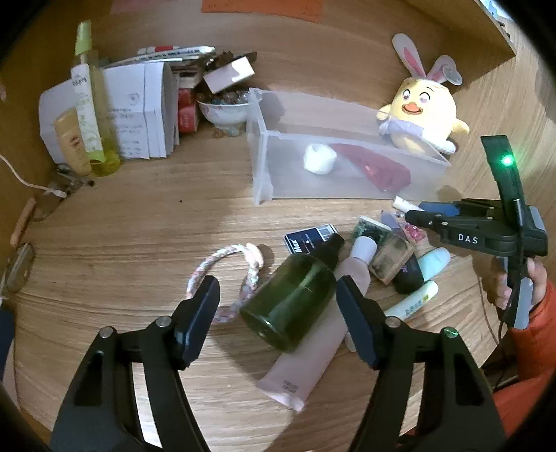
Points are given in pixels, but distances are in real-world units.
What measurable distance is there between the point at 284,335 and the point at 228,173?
19.5cm

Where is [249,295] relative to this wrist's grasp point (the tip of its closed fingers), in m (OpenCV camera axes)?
(-0.018, 0.011, 0.002)

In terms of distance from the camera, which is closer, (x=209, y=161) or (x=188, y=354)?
(x=188, y=354)

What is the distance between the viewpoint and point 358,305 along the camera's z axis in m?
0.083

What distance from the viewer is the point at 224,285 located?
0.151m

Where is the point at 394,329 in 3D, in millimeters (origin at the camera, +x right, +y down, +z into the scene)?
(44, 40, 65)

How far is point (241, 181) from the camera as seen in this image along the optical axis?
9.23 inches

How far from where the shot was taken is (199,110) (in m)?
0.292

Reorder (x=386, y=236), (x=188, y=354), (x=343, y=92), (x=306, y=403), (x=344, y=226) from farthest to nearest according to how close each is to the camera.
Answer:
(x=343, y=92), (x=344, y=226), (x=386, y=236), (x=306, y=403), (x=188, y=354)

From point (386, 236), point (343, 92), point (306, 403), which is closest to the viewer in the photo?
point (306, 403)

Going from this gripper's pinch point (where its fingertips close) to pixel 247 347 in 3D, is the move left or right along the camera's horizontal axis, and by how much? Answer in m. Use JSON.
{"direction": "left", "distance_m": 0.020}

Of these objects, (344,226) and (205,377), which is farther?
(344,226)

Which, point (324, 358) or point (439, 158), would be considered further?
point (439, 158)

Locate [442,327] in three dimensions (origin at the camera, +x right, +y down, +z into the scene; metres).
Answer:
(0.155, 0.096, 0.137)

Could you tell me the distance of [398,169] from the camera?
0.208 m

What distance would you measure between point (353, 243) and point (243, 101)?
245mm

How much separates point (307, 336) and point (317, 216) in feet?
0.403

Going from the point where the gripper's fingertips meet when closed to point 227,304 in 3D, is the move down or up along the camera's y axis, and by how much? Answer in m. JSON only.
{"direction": "down", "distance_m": 0.022}

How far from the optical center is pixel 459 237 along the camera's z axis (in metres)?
0.136

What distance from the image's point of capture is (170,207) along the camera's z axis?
0.195 m

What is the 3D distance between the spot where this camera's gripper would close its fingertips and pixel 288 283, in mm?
15

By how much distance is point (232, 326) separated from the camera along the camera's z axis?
130 millimetres

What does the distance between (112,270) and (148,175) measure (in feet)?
0.435

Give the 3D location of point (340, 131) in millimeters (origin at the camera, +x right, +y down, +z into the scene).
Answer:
(107, -159, 327)

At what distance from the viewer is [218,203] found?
0.206 m

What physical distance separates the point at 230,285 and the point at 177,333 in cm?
8.5

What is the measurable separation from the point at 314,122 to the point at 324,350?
1.020 feet
